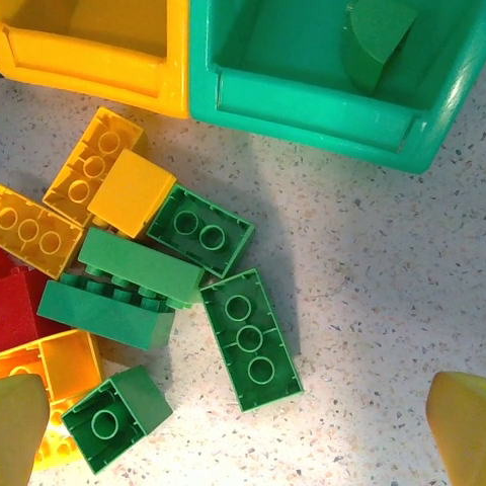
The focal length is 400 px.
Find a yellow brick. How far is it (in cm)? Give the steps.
Location: (135, 187)
Opposite edges: (112, 225), (151, 162)
Size in the image = √((151 − 112)² + (225 − 162)²) = 74 px
True size ≈ 3.8 cm
Distance from the camera = focal length × true size / size in the image = 400 × 3.8 / 74 = 20.5 cm
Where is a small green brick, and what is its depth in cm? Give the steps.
Location: (122, 410)
Opposite edges: (77, 446), (155, 385)
Size in the image = √((155 − 77)² + (446 − 385)²) = 99 px
True size ≈ 4.7 cm
Distance from the camera = focal length × true size / size in the image = 400 × 4.7 / 99 = 19.0 cm
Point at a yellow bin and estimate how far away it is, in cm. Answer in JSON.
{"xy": [112, 50], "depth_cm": 20.1}
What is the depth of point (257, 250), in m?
0.221
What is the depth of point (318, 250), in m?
0.216
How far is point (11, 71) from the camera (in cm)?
22.4
